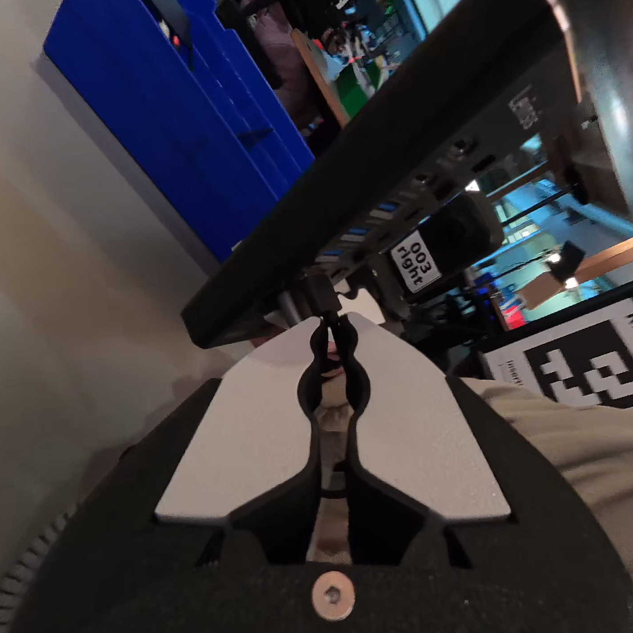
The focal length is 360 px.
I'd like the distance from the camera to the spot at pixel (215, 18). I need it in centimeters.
About 47.2 centimeters from the camera.
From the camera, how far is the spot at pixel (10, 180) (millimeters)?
Approximately 261 millimeters.
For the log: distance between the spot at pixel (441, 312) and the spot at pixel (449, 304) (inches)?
Around 4.4 inches.
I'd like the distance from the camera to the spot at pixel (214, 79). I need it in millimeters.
494 millimeters, roughly.
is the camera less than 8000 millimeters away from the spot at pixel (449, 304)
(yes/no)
yes
